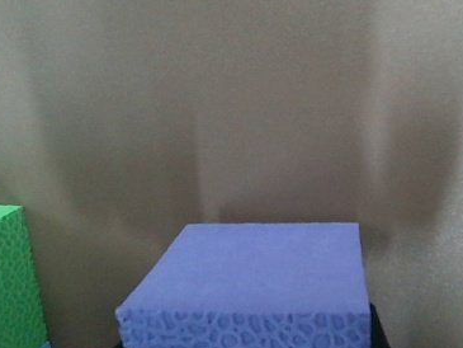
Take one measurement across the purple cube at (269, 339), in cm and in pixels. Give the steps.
Actual size ≈ 5.9 cm
Opposite edges: (123, 340), (369, 339)
Apparent size = √((369 − 123)² + (340 − 339)²) = 246 px
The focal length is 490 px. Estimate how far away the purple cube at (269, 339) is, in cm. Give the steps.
Distance = focal length × actual size / apparent size = 490 × 5.9 / 246 = 11.8 cm
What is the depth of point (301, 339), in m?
0.113
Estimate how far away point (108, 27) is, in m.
0.166
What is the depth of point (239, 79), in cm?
16.4
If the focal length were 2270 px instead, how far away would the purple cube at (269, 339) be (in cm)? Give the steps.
Distance = focal length × actual size / apparent size = 2270 × 5.9 / 246 = 54.4 cm
